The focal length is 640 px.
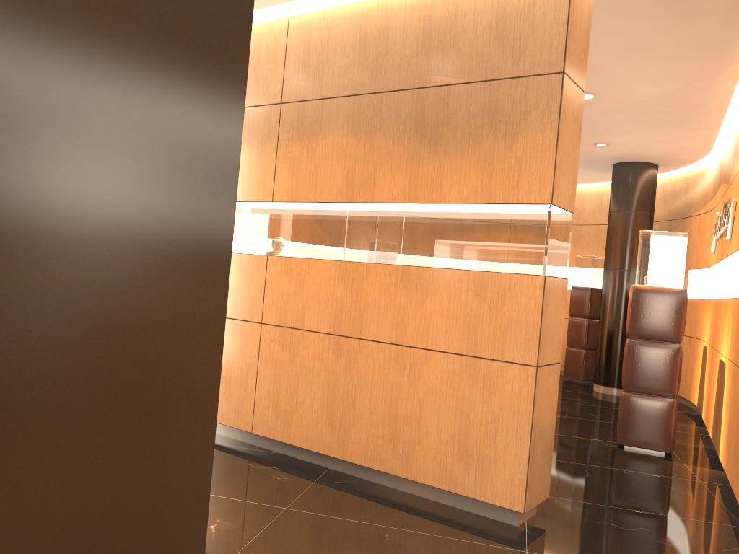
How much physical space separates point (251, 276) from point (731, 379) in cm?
383

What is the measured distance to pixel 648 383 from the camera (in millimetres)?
5735

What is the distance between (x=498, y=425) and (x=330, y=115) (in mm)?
2402

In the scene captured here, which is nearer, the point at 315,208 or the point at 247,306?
the point at 315,208

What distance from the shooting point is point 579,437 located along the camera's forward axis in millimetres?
6137

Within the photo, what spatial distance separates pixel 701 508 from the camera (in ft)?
14.1

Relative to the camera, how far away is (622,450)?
5760mm

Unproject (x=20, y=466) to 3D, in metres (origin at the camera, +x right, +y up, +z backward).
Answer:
(-0.33, -0.18, -0.61)

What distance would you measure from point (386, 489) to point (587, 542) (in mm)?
1246

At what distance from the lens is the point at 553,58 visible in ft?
11.9

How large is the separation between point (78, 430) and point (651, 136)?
26.4ft

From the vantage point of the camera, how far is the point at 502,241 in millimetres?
3762

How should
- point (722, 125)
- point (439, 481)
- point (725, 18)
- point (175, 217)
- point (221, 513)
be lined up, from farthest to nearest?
point (722, 125) → point (725, 18) → point (439, 481) → point (221, 513) → point (175, 217)

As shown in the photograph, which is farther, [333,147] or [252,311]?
[252,311]

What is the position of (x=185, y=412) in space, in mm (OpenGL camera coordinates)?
(-219, -163, -765)

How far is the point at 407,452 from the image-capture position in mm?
4046

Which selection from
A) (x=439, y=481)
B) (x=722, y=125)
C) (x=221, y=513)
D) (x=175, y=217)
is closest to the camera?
(x=175, y=217)

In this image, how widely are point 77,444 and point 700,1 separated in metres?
4.65

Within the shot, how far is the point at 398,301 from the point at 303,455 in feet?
4.52

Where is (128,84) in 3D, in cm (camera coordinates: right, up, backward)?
(-25, 20, -67)

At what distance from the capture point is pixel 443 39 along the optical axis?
4052 mm

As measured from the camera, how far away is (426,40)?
412 centimetres

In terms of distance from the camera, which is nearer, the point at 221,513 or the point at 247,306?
the point at 221,513
